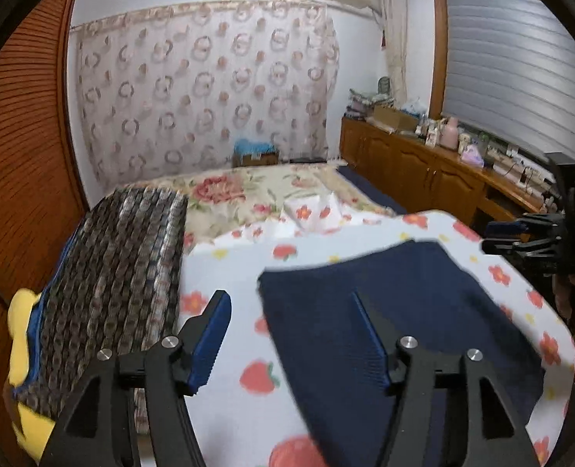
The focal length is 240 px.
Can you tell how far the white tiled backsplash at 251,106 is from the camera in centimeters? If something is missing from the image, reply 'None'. None
Point to a wooden sideboard. If something is missing from the image, reply 'None'. 420,174
distance camera the white sheet at 233,403
Measure in centimeters. If something is missing from the image, reply 'None'. Roughly 15.4 cm from the viewpoint.
From the camera, how far is the spot at pixel 286,169 in centimeters? Its depth is about 133.7 cm.
